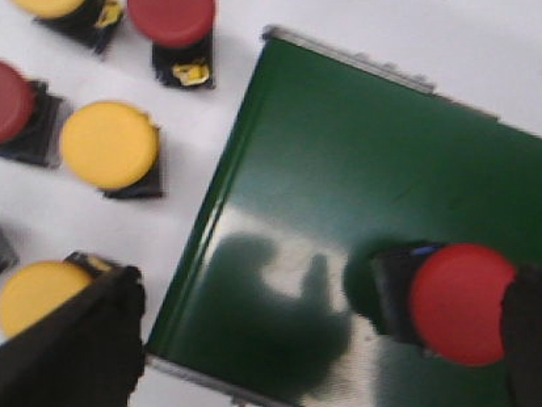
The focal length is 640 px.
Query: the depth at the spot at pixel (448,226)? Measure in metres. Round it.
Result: It's 0.28 m away.
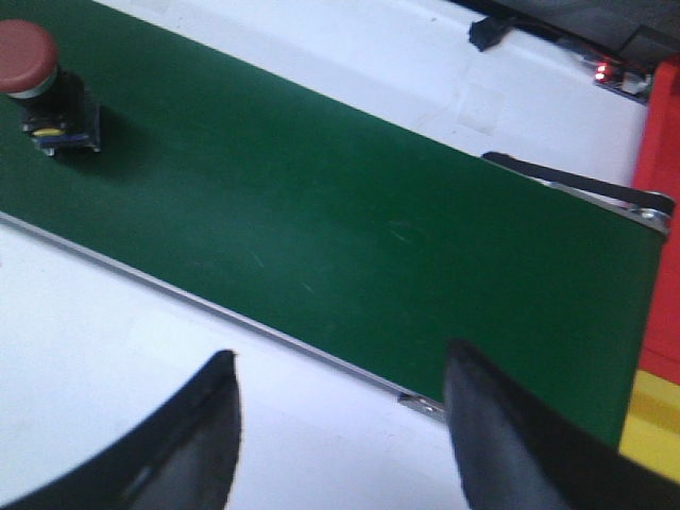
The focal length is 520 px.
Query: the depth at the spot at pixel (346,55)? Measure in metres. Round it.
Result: It's 0.42 m away.
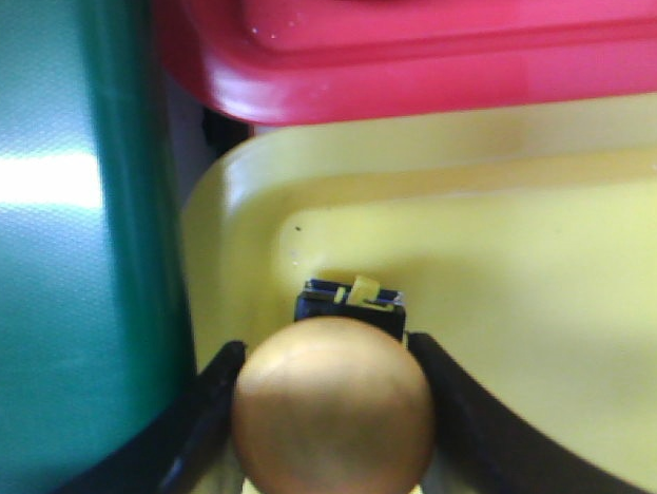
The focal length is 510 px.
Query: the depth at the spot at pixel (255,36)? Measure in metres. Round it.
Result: It's 0.16 m away.
